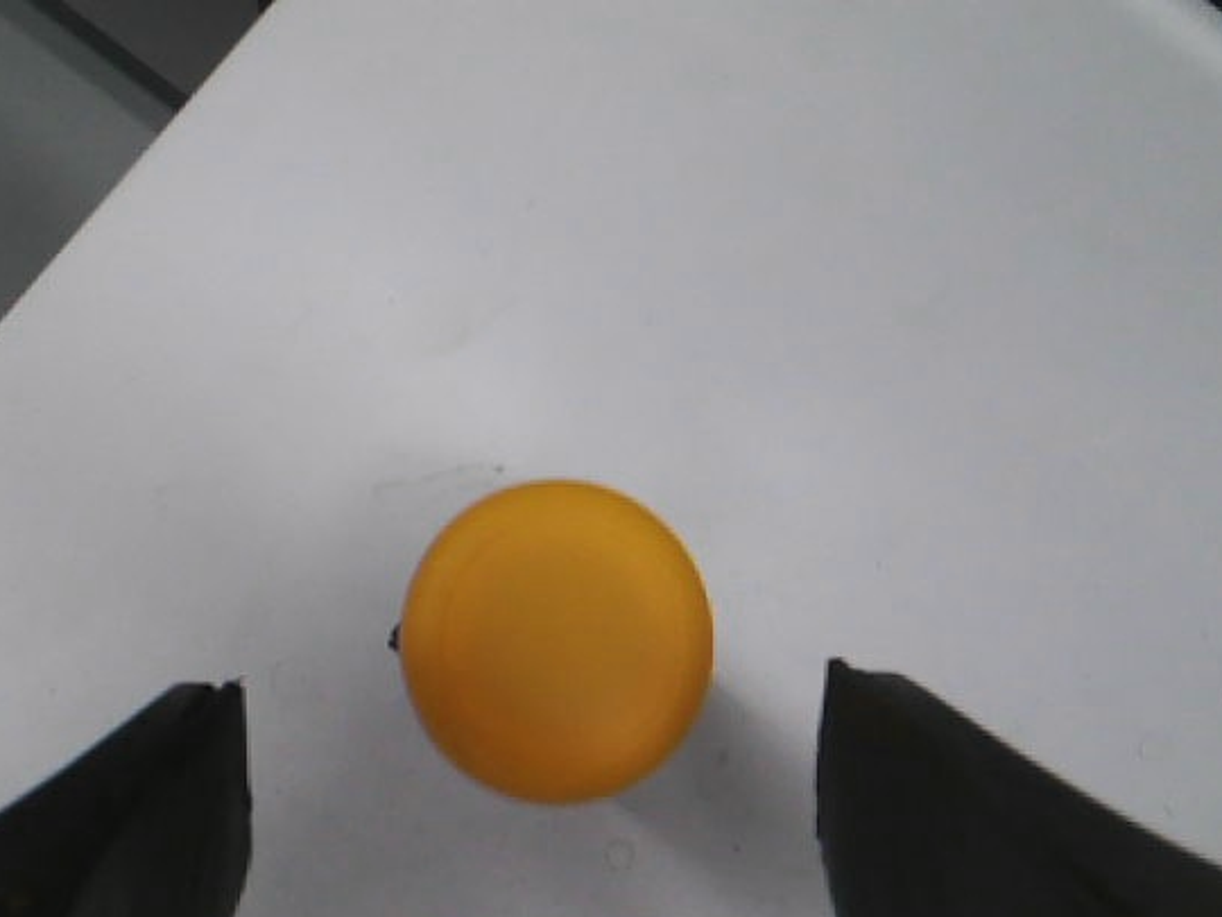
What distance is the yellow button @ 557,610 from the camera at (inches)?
5.3 inches
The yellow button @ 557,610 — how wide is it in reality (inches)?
1.5 inches
